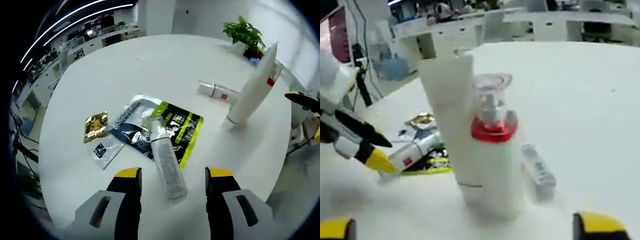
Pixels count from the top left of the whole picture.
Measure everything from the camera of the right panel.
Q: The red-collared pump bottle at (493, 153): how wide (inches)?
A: 1.6 inches
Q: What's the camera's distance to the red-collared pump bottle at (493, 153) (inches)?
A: 7.3 inches
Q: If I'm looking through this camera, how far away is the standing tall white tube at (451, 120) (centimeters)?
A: 21.8 centimeters
